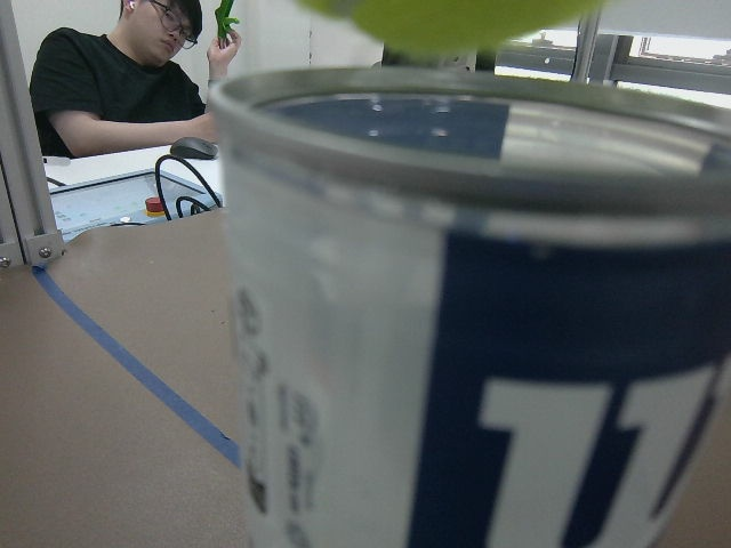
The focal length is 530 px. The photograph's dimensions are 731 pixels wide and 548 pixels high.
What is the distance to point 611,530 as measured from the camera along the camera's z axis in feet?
0.318

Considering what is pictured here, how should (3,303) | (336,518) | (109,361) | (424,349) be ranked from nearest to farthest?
(424,349) → (336,518) → (109,361) → (3,303)

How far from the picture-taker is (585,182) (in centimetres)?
10.0

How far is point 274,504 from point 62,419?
0.261 meters

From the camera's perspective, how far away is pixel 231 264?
1.637 feet

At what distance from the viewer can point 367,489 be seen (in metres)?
0.084

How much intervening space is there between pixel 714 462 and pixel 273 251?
32.3cm

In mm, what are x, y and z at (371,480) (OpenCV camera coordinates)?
(1, 32, 83)

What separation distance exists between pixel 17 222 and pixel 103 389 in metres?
0.210

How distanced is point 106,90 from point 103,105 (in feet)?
0.123

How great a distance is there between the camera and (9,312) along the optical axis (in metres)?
0.399

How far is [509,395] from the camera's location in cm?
7.6

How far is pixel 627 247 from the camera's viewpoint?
10.6 centimetres

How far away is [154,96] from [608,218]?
1491 millimetres

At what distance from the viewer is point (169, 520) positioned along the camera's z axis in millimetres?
251

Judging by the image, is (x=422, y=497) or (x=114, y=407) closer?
(x=422, y=497)

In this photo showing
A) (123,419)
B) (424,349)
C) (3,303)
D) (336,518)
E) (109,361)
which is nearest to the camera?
(424,349)

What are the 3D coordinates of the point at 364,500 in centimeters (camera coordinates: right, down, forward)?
(0.0, 4.6, 10.9)

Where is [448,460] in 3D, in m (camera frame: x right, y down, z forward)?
(0.012, 0.027, 0.078)

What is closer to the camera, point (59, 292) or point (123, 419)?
point (123, 419)

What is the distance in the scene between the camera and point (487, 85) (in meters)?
0.188

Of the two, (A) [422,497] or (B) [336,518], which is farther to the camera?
(B) [336,518]
